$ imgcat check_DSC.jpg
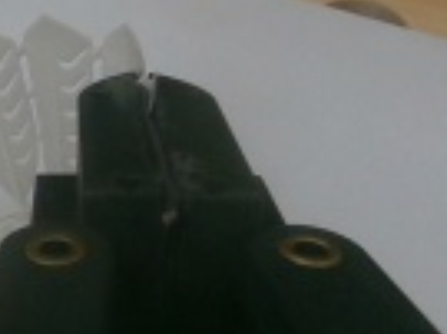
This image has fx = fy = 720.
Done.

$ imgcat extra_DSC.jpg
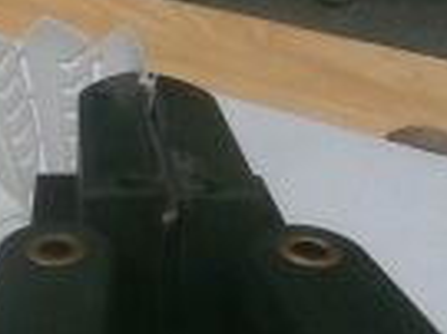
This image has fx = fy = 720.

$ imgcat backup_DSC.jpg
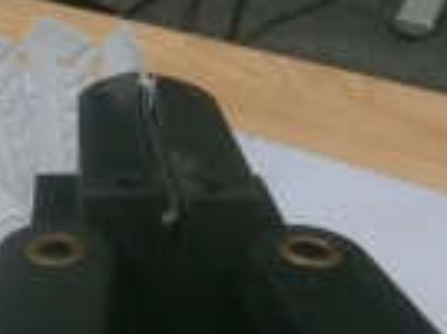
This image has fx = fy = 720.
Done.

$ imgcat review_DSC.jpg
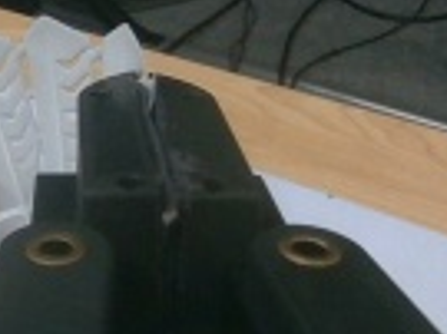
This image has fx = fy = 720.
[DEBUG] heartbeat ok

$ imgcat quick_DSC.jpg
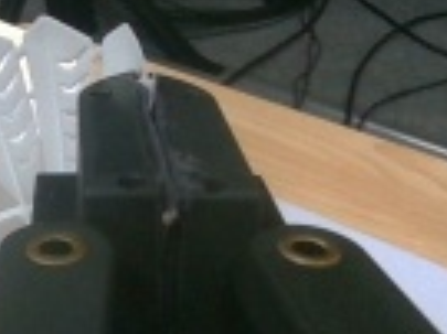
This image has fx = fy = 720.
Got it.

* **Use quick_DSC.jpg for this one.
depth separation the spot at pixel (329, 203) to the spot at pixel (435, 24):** 46.7 in
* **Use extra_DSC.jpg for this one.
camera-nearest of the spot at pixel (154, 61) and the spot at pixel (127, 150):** the spot at pixel (127, 150)
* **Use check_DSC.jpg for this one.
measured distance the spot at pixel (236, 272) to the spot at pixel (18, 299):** 0.9 in
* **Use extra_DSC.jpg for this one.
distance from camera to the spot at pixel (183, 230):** 3.2 in
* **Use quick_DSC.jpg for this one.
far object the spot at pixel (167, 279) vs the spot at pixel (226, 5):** the spot at pixel (226, 5)
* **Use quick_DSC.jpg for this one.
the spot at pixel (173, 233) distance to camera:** 3.2 in
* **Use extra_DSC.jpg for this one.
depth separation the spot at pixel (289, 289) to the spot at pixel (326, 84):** 15.0 in
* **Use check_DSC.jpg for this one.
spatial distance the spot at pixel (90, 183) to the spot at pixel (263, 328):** 1.0 in
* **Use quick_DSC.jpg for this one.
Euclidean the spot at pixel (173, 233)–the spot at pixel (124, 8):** 59.8 in
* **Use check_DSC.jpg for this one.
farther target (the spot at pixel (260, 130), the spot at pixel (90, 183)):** the spot at pixel (260, 130)
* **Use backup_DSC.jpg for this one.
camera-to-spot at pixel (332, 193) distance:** 15.6 in
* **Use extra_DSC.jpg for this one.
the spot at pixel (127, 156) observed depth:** 3.4 in
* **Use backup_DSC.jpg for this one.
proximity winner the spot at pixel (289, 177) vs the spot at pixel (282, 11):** the spot at pixel (289, 177)
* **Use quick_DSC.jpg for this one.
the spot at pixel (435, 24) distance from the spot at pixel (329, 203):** 50.7 in
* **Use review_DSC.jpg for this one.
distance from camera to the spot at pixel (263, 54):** 59.6 in
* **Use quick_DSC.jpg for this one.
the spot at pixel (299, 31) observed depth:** 64.3 in
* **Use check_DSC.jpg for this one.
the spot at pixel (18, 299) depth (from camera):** 2.5 in
